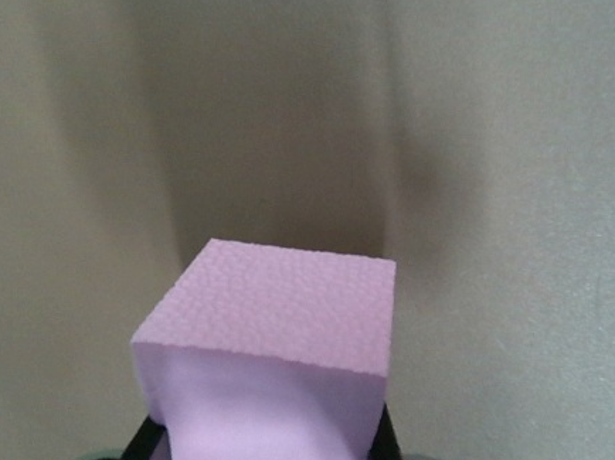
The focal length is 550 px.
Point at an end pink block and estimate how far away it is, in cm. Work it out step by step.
Pixel: (262, 354)
Edge pixels: (141, 384), (379, 414)
Size in the image = √((379 − 141)² + (414 − 384)²) = 240 px
Real size ≈ 5.7 cm
Distance = focal length × real size / size in the image = 550 × 5.7 / 240 = 13.1 cm
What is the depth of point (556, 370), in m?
0.18
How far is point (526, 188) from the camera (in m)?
0.17
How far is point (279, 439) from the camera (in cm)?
13.0
